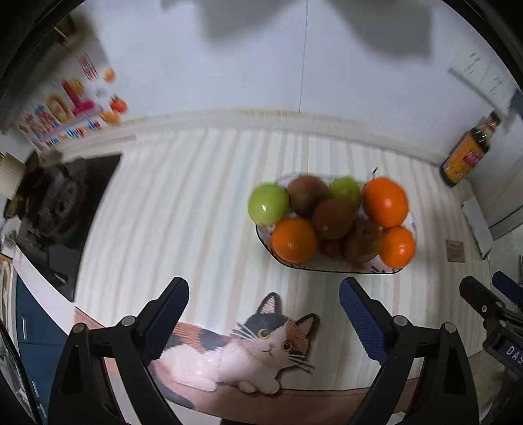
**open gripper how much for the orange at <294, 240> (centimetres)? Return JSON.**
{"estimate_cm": 6.0}

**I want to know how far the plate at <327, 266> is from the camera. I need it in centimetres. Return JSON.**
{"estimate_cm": 27.8}

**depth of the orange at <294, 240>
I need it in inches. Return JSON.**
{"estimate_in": 9.7}

